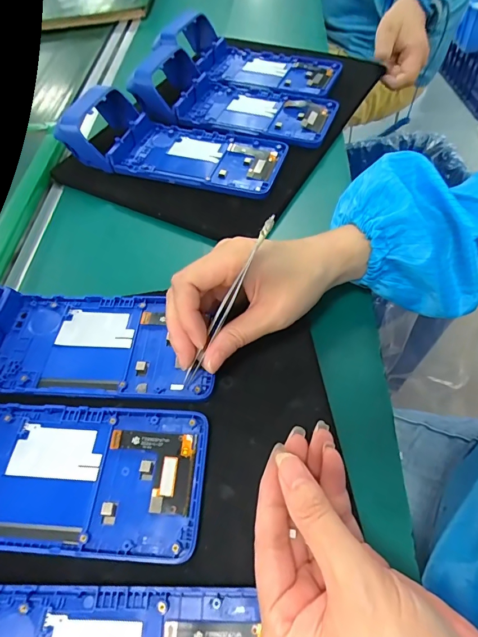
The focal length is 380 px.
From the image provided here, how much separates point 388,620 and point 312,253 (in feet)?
0.623

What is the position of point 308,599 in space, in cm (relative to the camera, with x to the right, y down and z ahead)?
(2.9, 11.8, 16.2)

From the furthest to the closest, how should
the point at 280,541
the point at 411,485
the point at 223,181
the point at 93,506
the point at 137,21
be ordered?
the point at 137,21, the point at 411,485, the point at 223,181, the point at 93,506, the point at 280,541

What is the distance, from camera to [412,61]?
451 millimetres

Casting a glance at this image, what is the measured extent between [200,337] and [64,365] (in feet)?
0.358

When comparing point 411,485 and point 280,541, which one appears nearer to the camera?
point 280,541

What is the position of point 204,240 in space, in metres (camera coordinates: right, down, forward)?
(-0.031, -0.070, 0.346)

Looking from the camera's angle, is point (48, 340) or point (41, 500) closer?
point (41, 500)

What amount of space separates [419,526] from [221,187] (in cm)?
39.5

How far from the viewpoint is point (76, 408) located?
0.815ft

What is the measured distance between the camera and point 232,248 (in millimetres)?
228

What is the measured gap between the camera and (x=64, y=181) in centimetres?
40.7

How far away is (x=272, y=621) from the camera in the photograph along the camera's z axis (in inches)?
6.14

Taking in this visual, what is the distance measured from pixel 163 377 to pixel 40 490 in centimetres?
9.5

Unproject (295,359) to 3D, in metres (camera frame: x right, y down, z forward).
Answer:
(0.039, 0.028, 0.267)

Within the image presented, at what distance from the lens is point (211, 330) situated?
23.2 cm

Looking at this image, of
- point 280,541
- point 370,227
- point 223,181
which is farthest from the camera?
point 223,181

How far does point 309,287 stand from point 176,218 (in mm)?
168

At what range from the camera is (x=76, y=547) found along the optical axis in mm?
205

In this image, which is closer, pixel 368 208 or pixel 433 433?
pixel 368 208

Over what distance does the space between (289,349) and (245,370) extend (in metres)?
0.035

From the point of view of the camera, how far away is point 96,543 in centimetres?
20.6

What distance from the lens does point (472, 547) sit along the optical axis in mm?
246
